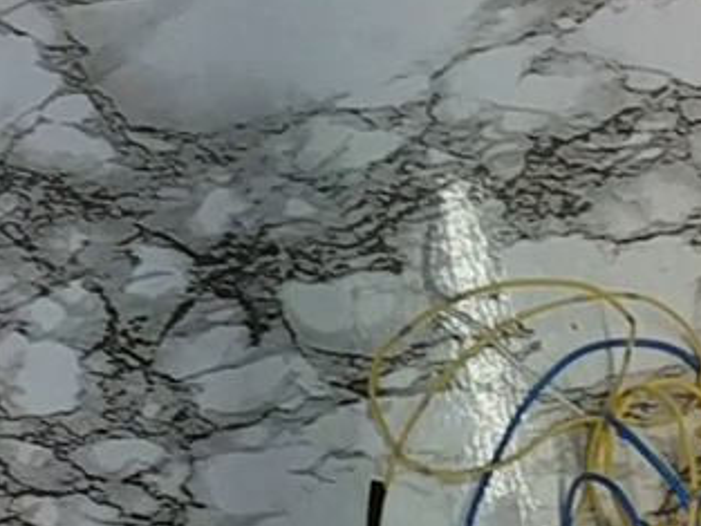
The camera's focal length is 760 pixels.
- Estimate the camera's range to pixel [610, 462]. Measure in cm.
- 18.6 cm
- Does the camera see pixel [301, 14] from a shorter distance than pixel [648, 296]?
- No
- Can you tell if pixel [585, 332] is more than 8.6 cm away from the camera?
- Yes
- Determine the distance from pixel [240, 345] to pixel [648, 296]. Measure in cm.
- 11.1 cm
